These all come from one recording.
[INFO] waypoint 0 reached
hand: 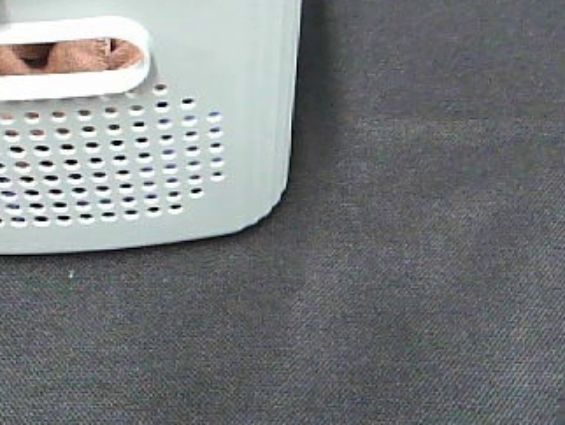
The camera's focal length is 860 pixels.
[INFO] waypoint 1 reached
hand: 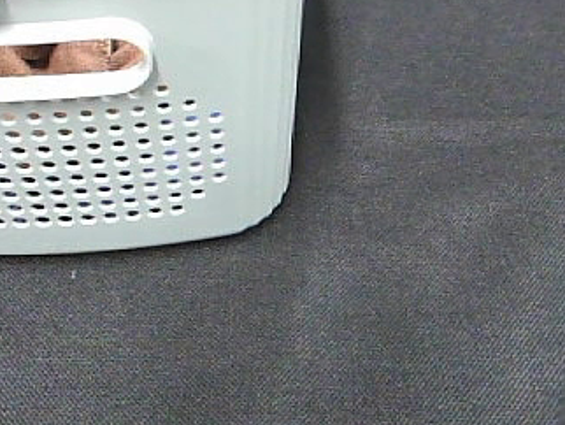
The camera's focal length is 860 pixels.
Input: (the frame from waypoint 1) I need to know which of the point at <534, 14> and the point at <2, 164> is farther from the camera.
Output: The point at <534, 14>
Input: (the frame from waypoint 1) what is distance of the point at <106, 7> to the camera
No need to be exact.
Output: Roughly 292 mm
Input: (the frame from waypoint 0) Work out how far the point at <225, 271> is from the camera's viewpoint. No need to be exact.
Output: Roughly 423 mm
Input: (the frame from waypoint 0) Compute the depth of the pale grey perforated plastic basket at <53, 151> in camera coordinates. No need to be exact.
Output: Roughly 352 mm
